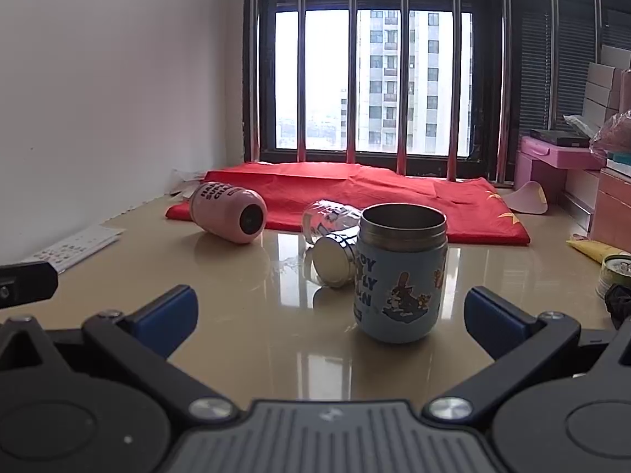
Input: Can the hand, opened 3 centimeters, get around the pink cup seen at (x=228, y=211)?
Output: no
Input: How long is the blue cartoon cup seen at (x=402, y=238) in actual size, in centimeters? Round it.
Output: 13 centimeters
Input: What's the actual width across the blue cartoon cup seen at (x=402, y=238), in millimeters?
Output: 74 millimeters
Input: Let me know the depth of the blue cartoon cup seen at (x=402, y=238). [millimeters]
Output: 320 millimeters
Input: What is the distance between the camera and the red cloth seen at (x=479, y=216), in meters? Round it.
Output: 0.71 meters
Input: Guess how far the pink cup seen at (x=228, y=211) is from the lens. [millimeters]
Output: 562 millimeters
